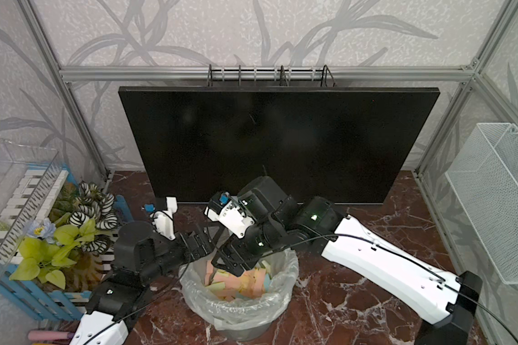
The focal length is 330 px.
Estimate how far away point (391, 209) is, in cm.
113.5
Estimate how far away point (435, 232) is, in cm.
107.1
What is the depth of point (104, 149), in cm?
118.9
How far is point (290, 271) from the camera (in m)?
0.678
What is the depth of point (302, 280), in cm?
95.5
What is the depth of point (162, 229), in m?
0.662
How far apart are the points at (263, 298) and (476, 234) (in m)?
0.563
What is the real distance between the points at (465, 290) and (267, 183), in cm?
31.3
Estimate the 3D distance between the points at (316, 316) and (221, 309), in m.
0.365
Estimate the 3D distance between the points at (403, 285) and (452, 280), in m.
0.067
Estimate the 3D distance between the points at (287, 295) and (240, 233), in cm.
18.5
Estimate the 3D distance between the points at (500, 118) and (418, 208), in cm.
37.6
